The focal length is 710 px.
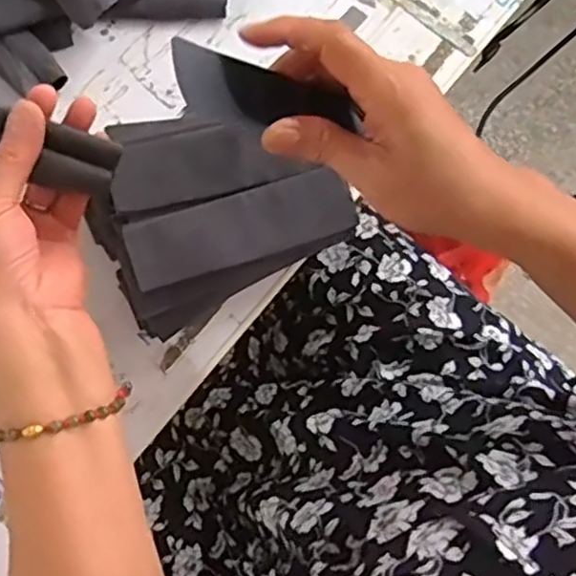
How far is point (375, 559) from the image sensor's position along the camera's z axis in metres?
0.339

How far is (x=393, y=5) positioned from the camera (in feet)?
1.849

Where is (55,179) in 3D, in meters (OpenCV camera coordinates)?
(-0.123, -0.058, 0.360)

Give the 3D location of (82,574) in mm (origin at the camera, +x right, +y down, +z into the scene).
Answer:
(-94, 128, 328)

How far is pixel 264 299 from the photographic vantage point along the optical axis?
0.506 m

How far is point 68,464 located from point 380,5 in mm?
428

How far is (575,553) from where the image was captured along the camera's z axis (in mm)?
289

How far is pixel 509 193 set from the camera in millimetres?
353

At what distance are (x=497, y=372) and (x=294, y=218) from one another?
0.732 feet

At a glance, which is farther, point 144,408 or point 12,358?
point 144,408

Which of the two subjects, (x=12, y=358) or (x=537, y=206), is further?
(x=537, y=206)

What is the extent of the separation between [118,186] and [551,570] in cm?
32.0

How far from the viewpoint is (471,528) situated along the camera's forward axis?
0.318 m

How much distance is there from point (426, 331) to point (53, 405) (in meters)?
0.341

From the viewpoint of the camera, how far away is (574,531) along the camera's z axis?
0.982ft

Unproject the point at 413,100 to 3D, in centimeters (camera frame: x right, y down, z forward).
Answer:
(5.7, -8.6, 32.2)

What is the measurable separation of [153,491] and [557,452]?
334mm

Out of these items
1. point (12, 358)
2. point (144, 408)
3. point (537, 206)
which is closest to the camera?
point (12, 358)

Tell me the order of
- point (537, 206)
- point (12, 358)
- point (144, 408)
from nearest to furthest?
point (12, 358) → point (537, 206) → point (144, 408)

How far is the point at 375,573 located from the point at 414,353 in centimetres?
28.3

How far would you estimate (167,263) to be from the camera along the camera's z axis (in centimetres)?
45.3

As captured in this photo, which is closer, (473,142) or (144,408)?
(473,142)

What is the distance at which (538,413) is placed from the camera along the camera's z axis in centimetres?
49.7
